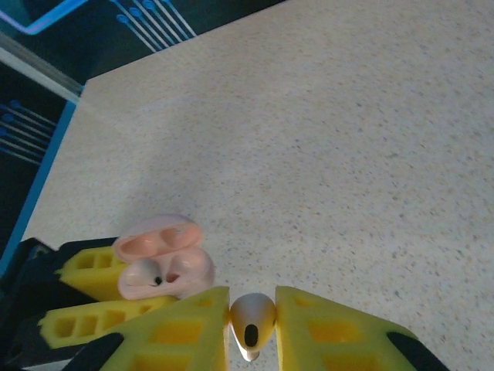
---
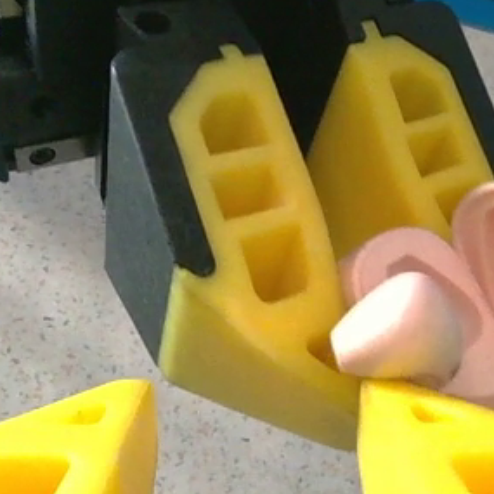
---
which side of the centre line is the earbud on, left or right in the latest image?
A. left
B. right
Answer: B
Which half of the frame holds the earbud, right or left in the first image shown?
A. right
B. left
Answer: B
